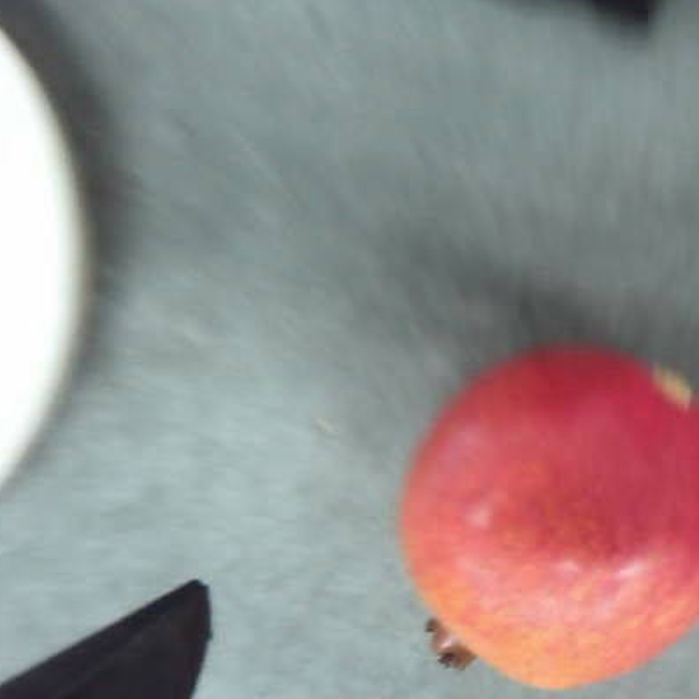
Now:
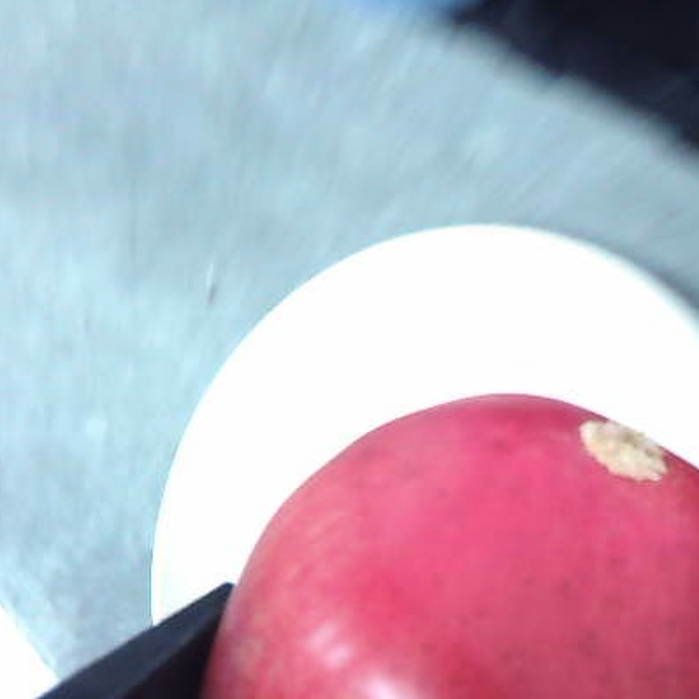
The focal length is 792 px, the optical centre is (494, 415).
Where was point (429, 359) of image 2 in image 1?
out of view
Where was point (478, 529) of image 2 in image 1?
moved
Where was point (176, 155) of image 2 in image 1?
out of view
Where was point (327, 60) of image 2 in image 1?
out of view
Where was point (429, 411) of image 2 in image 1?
moved
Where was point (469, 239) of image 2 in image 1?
out of view
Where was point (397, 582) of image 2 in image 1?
moved
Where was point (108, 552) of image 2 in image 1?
out of view
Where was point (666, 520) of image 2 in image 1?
moved
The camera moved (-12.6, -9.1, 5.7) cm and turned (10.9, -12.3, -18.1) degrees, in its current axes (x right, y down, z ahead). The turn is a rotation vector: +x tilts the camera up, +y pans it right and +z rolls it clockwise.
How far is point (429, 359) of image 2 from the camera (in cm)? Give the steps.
Same point in image 1: out of view, so can't triangulate
Depth by eye ~ 27.5 cm
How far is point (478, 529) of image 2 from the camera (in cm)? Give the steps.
Same point in image 1: it moved, so can't triangulate
Depth by eye ~ 8.2 cm
